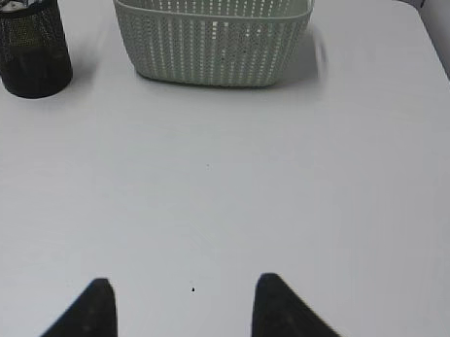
fingertips to the basket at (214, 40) (mm): 409
